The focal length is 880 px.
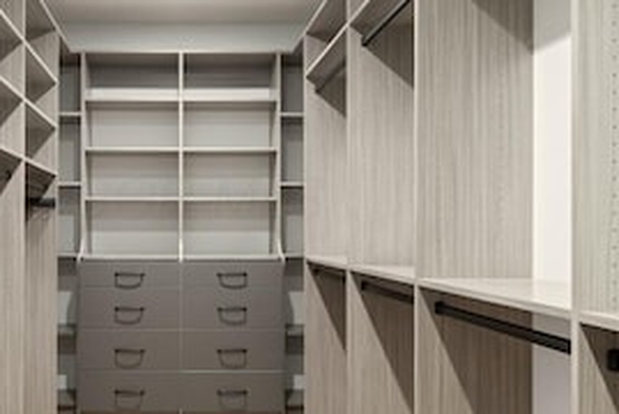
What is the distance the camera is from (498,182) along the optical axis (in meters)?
2.50

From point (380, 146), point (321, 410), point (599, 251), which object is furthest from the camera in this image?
point (321, 410)

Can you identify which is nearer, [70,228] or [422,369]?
[422,369]

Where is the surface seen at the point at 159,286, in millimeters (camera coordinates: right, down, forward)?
(-821, 435, 4776)

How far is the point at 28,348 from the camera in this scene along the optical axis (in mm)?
4110

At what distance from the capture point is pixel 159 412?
477 centimetres

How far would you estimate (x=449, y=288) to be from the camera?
2180 mm

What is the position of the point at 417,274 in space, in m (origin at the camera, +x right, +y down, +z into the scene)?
(0.29, 0.18, 2.48)

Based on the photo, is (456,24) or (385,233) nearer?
(456,24)

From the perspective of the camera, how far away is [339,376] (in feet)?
14.9

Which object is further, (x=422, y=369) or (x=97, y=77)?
(x=97, y=77)

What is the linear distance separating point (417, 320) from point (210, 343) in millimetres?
2519

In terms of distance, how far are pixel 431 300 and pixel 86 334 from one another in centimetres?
277

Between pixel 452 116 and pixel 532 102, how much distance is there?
0.22m

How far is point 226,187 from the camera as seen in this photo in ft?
17.7

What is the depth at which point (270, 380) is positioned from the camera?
15.9ft

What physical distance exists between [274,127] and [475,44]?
2862mm

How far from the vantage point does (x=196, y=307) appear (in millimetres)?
4800

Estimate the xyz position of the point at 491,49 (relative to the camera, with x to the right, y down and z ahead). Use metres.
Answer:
(0.48, -0.43, 2.49)

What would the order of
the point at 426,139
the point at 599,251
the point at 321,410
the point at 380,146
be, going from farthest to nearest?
the point at 321,410
the point at 380,146
the point at 426,139
the point at 599,251

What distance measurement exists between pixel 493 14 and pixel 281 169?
10.0 feet

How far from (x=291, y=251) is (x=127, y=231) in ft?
3.33

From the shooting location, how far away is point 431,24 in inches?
96.3
